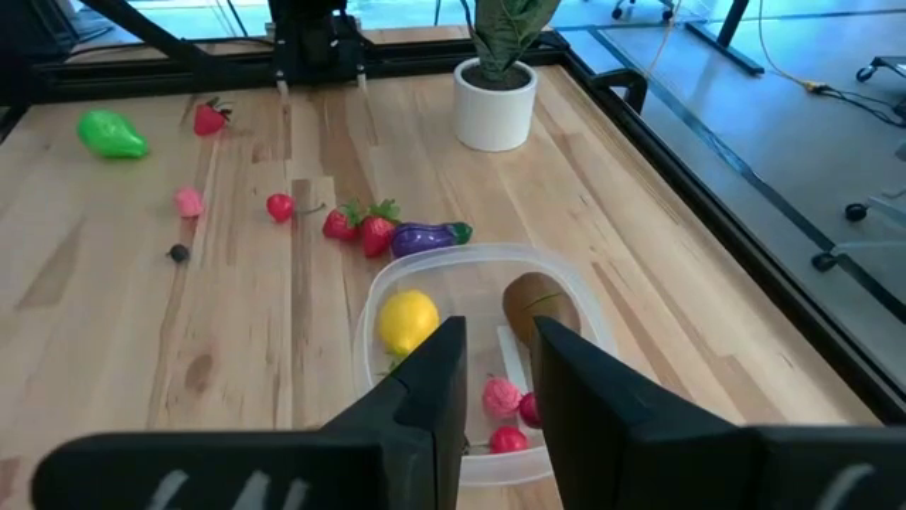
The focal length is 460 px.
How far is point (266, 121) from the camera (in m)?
0.576
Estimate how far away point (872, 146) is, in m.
2.498
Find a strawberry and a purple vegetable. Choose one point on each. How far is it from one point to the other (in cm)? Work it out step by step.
Strawberry: pixel (378, 225), depth ≈ 41.2 cm
Purple vegetable: pixel (416, 235), depth ≈ 40.6 cm
Offset across the image ≈ 3.6 cm
Depth offset = 41.2 - 40.6 = 0.6 cm
Straight-line distance = √(offset across the image² + depth offset²) = √(3.6² + 0.6²) = 3.6 cm
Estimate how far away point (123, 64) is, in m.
0.625
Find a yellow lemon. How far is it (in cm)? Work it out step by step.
Location: (406, 318)
Edges: (384, 342), (428, 298)
Apparent size = √((428 - 384)² + (342 - 298)²) = 62 px
True size ≈ 4.5 cm
Distance from the camera = focal length × true size / apparent size = 460 × 4.5 / 62 = 33.4 cm
